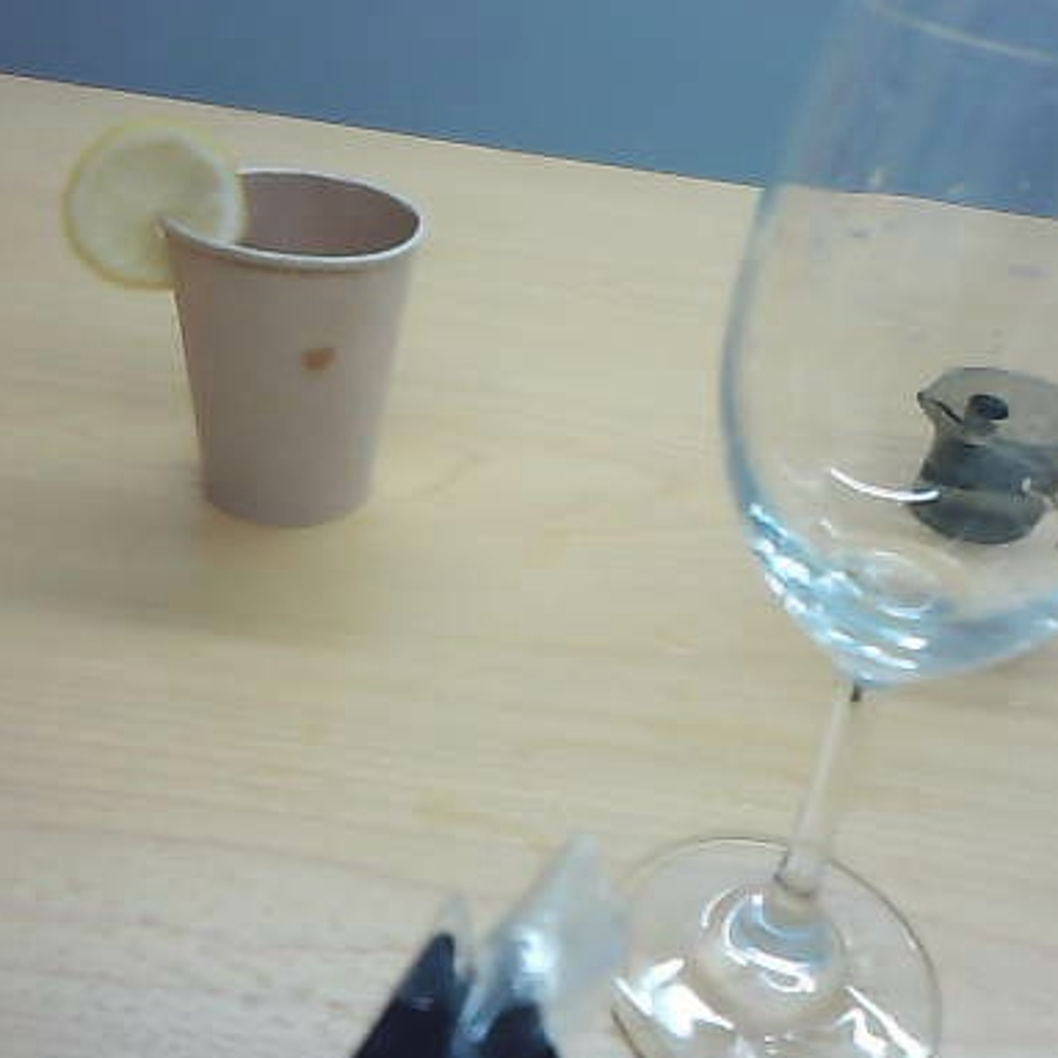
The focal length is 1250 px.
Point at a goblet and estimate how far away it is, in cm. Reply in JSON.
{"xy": [1009, 371], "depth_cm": 16.8}
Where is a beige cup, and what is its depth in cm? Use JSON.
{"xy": [296, 346], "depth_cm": 35.2}
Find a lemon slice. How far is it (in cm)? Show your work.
Pixel: (139, 200)
Edges: (73, 253), (217, 151)
Apparent size = √((217 − 73)² + (253 − 151)²) = 176 px
Physical size ≈ 4.8 cm
Depth = focal length × physical size ÷ apparent size = 1250 × 4.8 ÷ 176 = 34.1 cm
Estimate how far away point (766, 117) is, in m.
0.744
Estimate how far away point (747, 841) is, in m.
0.305
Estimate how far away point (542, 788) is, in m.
0.310
